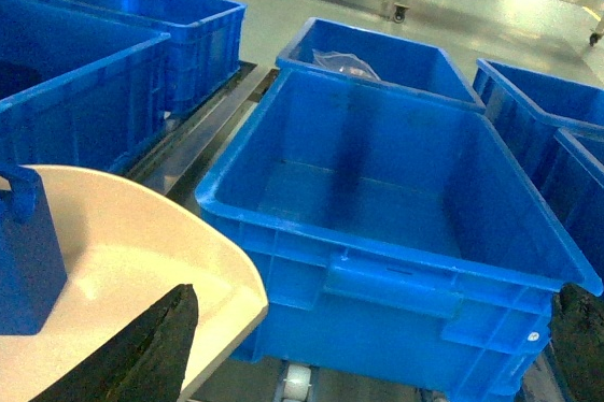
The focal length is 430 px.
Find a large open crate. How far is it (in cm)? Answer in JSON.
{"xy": [387, 227], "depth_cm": 64.6}
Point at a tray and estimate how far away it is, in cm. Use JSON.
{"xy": [140, 270], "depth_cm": 27.9}
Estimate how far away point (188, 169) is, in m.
0.635
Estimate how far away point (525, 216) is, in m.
0.449
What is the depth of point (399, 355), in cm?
37.6
